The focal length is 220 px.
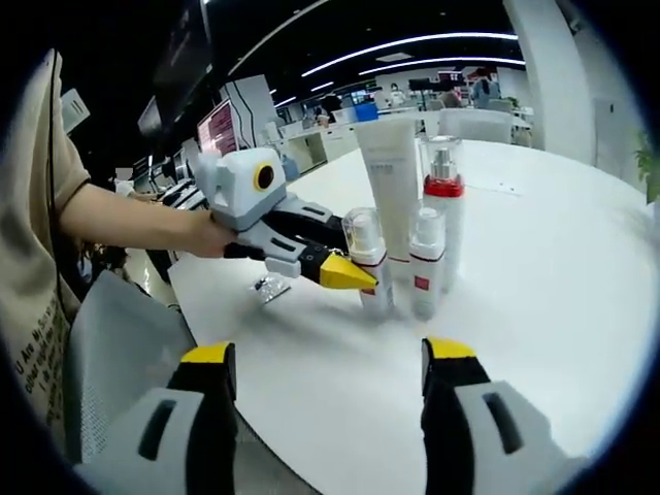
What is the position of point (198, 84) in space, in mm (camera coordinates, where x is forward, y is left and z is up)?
(377, 348, 437)

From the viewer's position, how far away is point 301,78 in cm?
426.1

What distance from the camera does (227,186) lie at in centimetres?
16.9

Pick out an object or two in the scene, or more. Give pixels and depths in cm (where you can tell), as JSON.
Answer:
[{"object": "bottles", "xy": [402, 252], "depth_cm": 23.3}, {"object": "white table", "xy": [535, 268]}]

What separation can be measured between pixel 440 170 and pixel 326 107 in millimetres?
4173

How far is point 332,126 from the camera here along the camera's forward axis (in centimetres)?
282.3

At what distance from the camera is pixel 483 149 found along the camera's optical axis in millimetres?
630

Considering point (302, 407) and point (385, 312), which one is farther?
point (385, 312)

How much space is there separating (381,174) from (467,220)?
8.97 inches

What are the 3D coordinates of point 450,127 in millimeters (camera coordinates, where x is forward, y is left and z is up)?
(907, -660, 647)

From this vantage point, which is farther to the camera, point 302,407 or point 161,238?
point 161,238

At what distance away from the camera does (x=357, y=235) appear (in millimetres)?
169

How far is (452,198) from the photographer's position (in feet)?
0.529

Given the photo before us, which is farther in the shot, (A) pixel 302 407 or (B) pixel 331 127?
(B) pixel 331 127

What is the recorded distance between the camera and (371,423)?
13.5 centimetres

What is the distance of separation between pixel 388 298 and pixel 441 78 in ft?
17.059

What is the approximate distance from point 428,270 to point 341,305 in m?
0.123

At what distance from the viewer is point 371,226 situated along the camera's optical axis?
166 millimetres
